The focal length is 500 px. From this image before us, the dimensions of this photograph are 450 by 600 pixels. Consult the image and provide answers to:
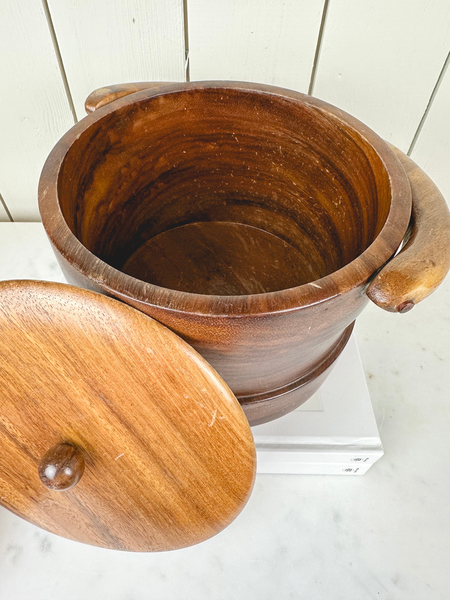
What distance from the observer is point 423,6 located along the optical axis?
26.6 inches

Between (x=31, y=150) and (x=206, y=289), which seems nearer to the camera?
(x=206, y=289)

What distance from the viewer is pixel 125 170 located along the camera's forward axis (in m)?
0.57

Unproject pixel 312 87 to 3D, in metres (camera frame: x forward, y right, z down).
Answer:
(0.76, 0.13, -0.32)

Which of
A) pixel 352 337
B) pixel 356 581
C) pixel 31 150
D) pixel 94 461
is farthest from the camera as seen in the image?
pixel 31 150

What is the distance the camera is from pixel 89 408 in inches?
15.6

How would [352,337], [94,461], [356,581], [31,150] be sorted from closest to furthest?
[94,461] < [356,581] < [352,337] < [31,150]

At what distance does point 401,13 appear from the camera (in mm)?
681

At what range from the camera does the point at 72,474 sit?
1.27 feet

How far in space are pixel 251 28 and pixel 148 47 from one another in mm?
146

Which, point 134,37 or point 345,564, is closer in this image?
point 345,564

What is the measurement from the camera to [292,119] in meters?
0.56

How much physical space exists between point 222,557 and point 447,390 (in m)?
0.38

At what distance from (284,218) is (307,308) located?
326 millimetres

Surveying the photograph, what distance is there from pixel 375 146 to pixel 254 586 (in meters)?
0.47

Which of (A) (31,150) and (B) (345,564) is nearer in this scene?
(B) (345,564)

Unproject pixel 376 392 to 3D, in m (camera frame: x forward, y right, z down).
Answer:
(0.70, 0.21, 0.13)

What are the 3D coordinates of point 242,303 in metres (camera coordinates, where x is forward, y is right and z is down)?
(0.35, 0.01, 0.00)

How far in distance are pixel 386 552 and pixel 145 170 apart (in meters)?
0.52

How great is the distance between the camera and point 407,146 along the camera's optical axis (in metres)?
0.85

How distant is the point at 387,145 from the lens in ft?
1.61

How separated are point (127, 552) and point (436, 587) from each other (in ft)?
1.11

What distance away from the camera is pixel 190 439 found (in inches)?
15.6
